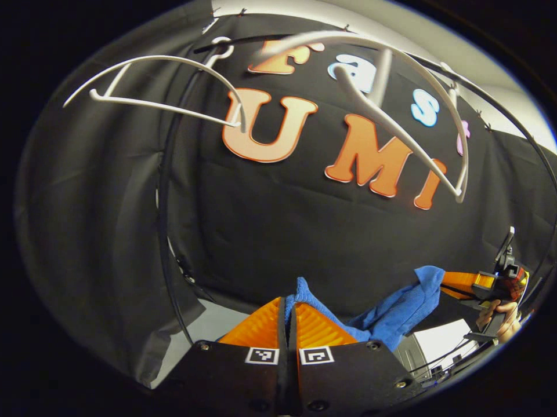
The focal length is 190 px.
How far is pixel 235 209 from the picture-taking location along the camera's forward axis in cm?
72.8

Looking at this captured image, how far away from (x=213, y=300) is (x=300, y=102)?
3.793 ft

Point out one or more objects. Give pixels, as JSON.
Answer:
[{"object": "blue cloth", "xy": [383, 315]}]

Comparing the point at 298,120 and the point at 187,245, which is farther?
the point at 187,245

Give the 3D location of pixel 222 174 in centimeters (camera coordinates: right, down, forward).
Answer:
(-21.6, -14.8, 67.9)

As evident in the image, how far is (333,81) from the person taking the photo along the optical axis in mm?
525

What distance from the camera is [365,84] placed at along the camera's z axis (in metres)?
0.521

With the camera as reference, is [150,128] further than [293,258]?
No

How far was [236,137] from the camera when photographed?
2.001 feet

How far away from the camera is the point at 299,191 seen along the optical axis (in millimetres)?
676

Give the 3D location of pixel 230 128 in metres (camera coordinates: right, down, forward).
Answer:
(-0.176, -0.326, 0.599)

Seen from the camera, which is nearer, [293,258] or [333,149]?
[333,149]

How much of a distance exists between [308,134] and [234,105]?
29.8cm

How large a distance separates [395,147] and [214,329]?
3.996ft

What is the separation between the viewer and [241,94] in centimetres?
54.4

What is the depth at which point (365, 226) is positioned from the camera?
2.273ft

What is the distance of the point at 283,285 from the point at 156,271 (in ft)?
2.091

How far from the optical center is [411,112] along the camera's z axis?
531 mm
